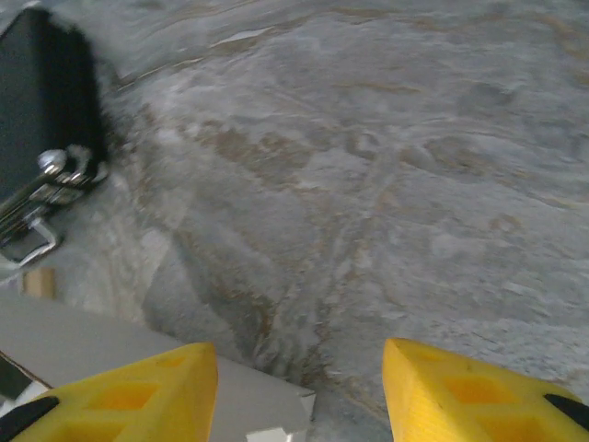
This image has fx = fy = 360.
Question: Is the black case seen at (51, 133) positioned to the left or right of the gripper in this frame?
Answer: Left

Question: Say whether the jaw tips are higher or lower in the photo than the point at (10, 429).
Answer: Higher

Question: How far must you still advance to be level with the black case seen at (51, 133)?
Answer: 27.5 cm

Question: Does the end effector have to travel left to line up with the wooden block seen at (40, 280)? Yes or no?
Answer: Yes

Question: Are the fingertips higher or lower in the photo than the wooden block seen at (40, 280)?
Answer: Lower

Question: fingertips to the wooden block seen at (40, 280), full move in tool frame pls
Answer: 29.3 cm to the left, 16.3 cm down and 27.2 cm forward

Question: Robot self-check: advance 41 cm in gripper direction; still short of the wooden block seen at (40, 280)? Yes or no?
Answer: No

